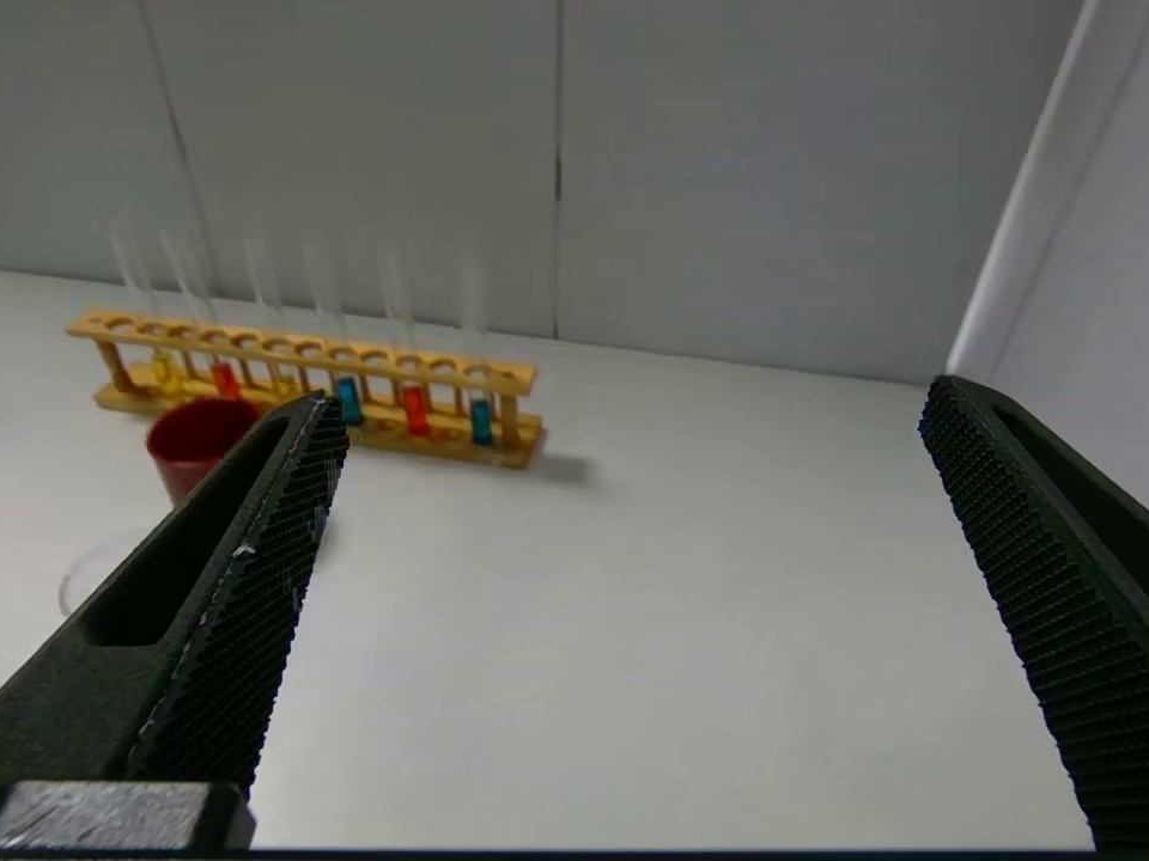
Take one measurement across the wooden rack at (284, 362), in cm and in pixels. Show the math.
Real span ~ 39.5 cm
Edge pixels: (103, 359), (538, 418)
Span in pixels = sqrt((538 - 103)**2 + (418 - 359)**2) = 439 px
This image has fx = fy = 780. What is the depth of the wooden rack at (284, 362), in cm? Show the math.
Depth = focal length * real span / span in pixels = 780 * 39.5 / 439 = 70.2 cm
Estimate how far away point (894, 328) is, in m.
0.756
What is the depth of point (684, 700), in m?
0.496
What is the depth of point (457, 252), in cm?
80.2
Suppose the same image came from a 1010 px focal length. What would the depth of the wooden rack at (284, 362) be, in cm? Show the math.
Depth = focal length * real span / span in pixels = 1010 * 39.5 / 439 = 90.9 cm
